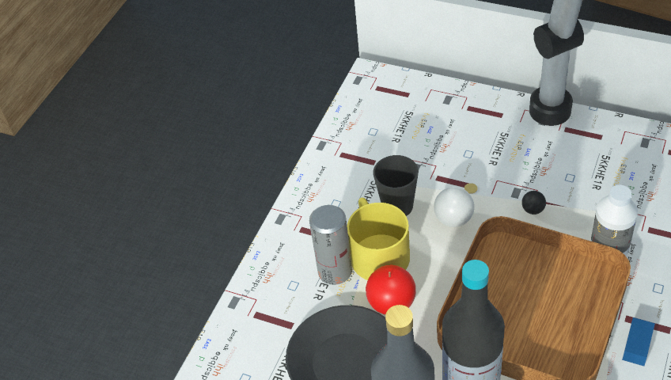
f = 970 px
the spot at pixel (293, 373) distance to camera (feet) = 4.5
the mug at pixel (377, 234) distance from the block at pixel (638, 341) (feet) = 1.4
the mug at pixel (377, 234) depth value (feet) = 5.0
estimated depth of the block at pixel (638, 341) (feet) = 4.4
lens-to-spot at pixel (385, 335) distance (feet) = 4.6
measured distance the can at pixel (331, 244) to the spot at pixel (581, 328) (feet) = 1.2
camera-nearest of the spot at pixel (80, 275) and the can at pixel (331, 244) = can at pixel (331, 244)
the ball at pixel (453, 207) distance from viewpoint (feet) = 4.9
